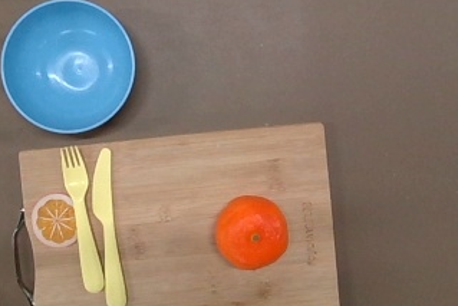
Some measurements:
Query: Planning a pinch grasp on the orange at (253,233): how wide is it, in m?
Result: The orange at (253,233) measures 0.071 metres across.
